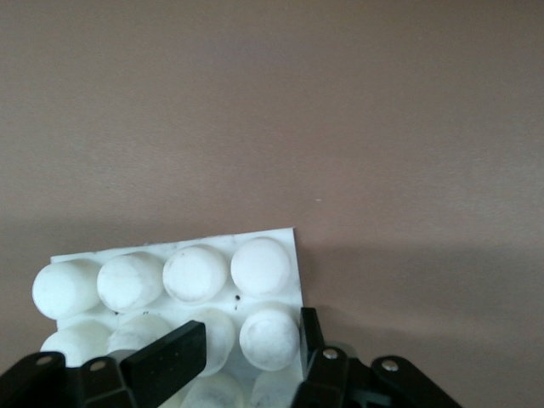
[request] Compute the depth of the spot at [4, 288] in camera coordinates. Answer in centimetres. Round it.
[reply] 18 cm
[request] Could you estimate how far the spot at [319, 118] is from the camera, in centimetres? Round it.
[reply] 17 cm
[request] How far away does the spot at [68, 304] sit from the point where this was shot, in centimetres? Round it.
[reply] 15 cm
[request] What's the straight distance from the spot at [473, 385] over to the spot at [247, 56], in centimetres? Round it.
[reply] 20 cm
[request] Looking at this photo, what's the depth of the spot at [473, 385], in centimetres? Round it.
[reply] 16 cm
